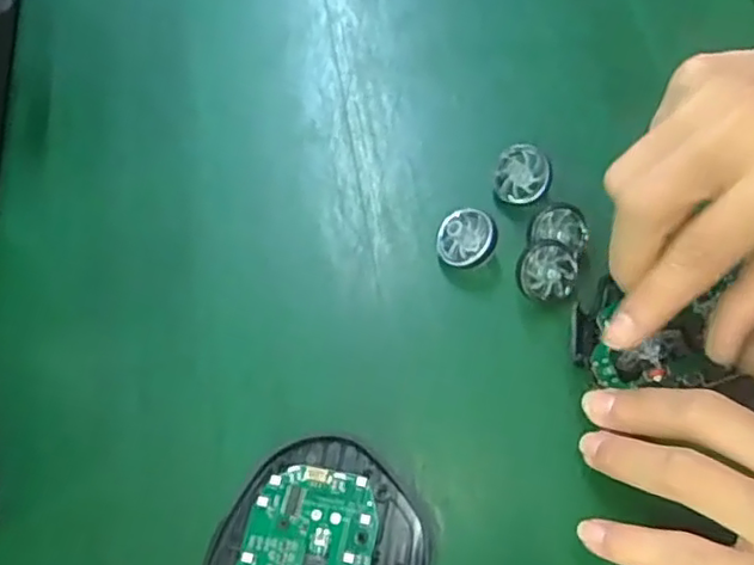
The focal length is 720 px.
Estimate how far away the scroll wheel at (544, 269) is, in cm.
29.2
